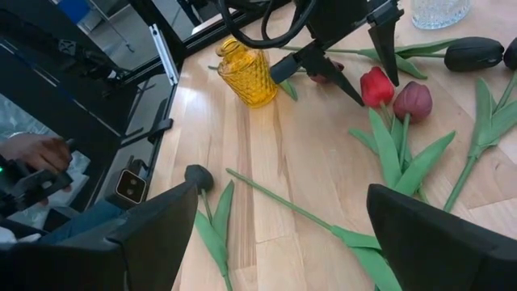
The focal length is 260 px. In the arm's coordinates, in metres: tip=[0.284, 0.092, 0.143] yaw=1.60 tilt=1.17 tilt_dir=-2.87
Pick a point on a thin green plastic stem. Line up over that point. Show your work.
Thin green plastic stem: pixel (408, 115)
Where the gripper would land: (367, 281)
Offset right in the image: about 0.080 m
Offset up in the image: about 0.135 m
Image right, in the arm's axes = (cos(yaw), sin(yaw)) = (cos(1.60), sin(1.60)) = (-0.029, 1.000)
Image up, in the arm's axes = (-sin(yaw), cos(yaw)) = (-1.000, -0.029)
Move = offset right * image right + offset up * image up = 0.080 * (-0.029, 1.000) + 0.135 * (-1.000, -0.029) = (-0.137, 0.076) m
Goal = tip + move = (0.284, 0.092) + (-0.137, 0.076) = (0.147, 0.168) m
Length of the move = sqrt((-0.137)^2 + 0.076^2) = 0.157 m
Already lined up (within 0.02 m)? 0.157 >= 0.02, so no
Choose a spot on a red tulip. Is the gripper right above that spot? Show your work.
Red tulip: pixel (377, 90)
Where the gripper would land: (367, 281)
Offset right in the image: about 0.065 m
Offset up in the image: about 0.176 m
Image right, in the arm's axes = (cos(yaw), sin(yaw)) = (cos(1.60), sin(1.60)) = (-0.029, 1.000)
Image up, in the arm's axes = (-sin(yaw), cos(yaw)) = (-1.000, -0.029)
Move = offset right * image right + offset up * image up = 0.065 * (-0.029, 1.000) + 0.176 * (-1.000, -0.029) = (-0.178, 0.060) m
Goal = tip + move = (0.284, 0.092) + (-0.178, 0.060) = (0.106, 0.152) m
Length of the move = sqrt((-0.178)^2 + 0.060^2) = 0.188 m
Lined up (within 0.02 m)? 0.188 >= 0.02, so no
